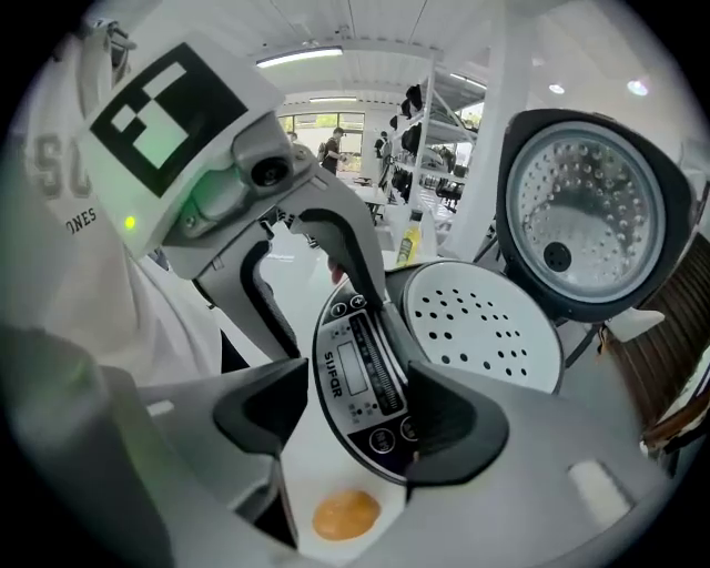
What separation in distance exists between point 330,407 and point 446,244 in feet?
5.454

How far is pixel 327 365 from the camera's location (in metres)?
0.120

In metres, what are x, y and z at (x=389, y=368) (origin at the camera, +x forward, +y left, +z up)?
(0.108, -0.021, -0.064)

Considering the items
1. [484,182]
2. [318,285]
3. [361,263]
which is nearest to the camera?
[361,263]

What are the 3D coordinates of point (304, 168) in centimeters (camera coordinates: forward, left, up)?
(9.7, 3.7, 7.4)

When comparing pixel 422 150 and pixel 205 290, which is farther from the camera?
pixel 422 150

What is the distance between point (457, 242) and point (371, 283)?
151.4cm

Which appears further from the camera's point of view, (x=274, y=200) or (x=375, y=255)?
(x=375, y=255)

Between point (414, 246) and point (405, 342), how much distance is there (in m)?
0.413

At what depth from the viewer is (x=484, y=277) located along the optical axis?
0.250m

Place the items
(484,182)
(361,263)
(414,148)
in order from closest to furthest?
(361,263)
(484,182)
(414,148)

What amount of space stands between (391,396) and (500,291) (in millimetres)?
270

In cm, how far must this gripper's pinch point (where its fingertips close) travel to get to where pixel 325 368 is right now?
2.9

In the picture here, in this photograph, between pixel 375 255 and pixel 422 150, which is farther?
pixel 422 150

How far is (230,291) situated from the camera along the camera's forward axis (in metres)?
0.097

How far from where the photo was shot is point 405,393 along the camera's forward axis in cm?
9.4

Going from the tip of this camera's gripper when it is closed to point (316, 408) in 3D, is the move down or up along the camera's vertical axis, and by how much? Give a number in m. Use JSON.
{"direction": "down", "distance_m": 0.175}

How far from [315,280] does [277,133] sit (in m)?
0.460

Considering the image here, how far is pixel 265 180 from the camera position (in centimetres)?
8.2

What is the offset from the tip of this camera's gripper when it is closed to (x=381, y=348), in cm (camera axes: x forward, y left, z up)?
(1.3, -2.3, 0.0)

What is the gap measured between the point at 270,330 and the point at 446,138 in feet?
7.204

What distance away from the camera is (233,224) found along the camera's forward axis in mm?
90

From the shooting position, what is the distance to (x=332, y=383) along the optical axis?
11.0 centimetres

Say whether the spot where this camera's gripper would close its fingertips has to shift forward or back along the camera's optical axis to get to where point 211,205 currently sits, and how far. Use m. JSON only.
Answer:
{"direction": "back", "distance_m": 0.033}

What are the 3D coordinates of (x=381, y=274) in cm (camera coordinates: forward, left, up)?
(13.5, -1.8, 0.3)

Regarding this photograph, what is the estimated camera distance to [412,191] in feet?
4.281

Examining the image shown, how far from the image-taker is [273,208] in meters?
0.100
